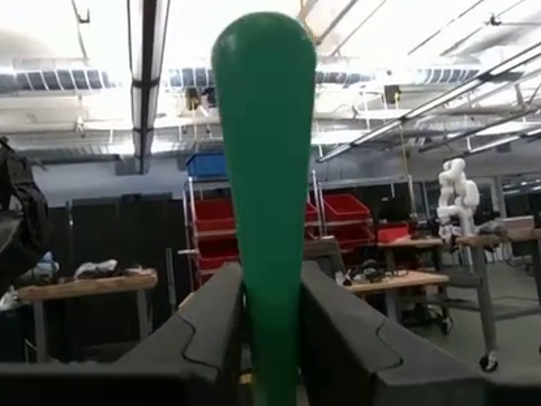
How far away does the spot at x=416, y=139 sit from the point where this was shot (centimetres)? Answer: 494cm
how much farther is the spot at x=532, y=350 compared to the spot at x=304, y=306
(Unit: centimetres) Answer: 281cm
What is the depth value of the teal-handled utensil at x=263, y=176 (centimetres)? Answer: 7cm
